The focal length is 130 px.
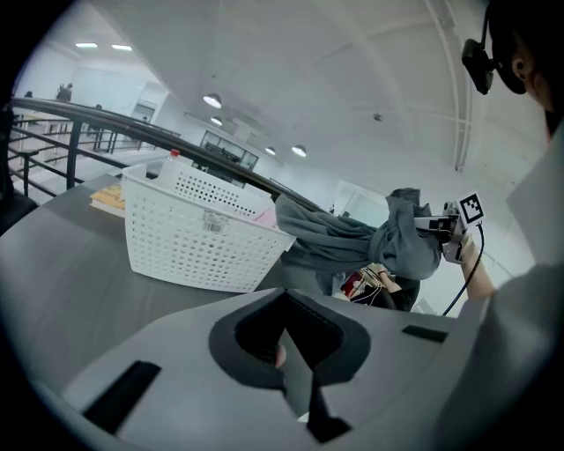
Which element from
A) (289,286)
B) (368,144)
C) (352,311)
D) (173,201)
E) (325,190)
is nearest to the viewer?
(352,311)

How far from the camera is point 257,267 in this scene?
0.955 feet

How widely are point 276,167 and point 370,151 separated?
422.3 centimetres

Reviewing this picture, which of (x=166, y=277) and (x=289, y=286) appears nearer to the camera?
(x=166, y=277)

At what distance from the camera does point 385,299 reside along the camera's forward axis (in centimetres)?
95.2

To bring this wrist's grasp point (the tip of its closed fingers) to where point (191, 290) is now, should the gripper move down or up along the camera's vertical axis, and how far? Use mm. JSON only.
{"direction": "down", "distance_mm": 98}

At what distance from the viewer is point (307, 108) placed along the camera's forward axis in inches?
117.46

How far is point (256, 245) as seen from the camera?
25.9 centimetres

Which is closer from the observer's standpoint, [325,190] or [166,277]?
[166,277]

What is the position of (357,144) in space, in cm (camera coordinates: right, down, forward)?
(195.2, -210.2, 292.6)

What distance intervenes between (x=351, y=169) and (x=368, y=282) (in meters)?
3.777

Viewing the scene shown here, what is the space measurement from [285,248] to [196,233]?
181mm

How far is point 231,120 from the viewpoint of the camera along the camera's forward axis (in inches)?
174.07

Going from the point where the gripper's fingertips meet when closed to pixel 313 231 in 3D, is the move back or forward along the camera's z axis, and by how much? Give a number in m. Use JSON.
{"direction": "forward", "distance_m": 0.162}

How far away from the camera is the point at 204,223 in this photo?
198mm

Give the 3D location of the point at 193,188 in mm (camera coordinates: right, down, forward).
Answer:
(-280, -110, 365)

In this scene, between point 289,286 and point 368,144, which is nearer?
point 289,286

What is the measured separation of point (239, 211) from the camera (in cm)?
45.6

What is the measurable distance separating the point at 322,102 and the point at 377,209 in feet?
12.553

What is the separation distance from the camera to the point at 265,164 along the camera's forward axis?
5976mm

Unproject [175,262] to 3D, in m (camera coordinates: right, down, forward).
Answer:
(-0.210, 0.077, 0.215)

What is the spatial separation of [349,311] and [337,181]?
5039 millimetres

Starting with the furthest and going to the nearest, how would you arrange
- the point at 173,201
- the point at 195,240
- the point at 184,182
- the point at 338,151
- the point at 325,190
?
the point at 325,190
the point at 338,151
the point at 184,182
the point at 195,240
the point at 173,201

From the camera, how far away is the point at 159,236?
0.179 m

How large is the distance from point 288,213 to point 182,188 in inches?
13.40

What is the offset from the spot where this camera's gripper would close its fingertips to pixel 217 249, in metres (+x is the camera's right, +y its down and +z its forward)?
(-0.131, -0.005, 0.123)

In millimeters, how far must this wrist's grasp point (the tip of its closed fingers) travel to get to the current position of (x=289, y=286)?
383
